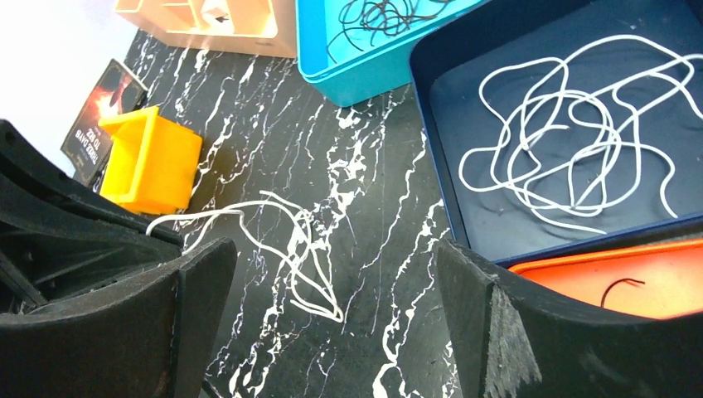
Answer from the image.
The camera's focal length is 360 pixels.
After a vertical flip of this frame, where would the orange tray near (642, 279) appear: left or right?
right

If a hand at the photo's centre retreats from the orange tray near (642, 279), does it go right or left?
left

